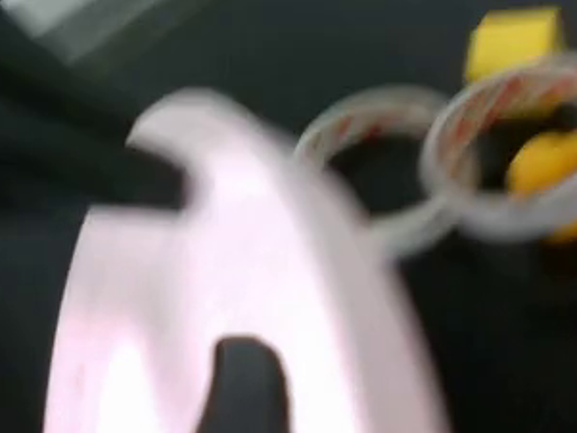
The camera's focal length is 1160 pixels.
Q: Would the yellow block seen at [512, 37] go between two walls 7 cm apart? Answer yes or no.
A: yes
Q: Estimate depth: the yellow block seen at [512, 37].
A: ~568 mm
